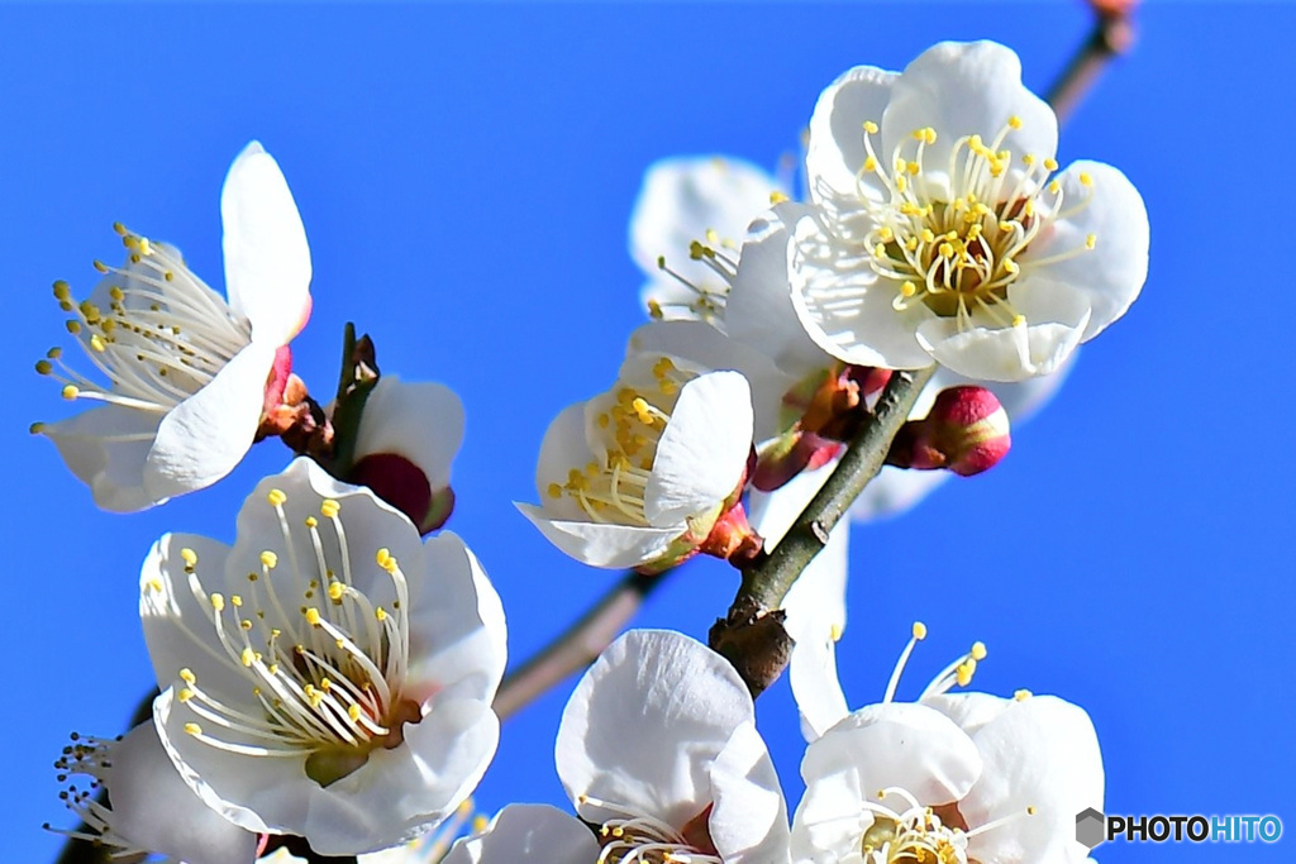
Q1. Width of the open flower facing camera at (323, 664) please. No need to be exact.
A1. 2 centimeters

Q2. How far apart, point to point, are the open flower facing camera at (323, 664) and the side-view flower at (185, 348)? No need to be exact.
A2. 3 centimeters

Q3. What's the distance to the open flower facing camera at (323, 664) from the camera position? No need to be exact.
A3. 15 centimeters

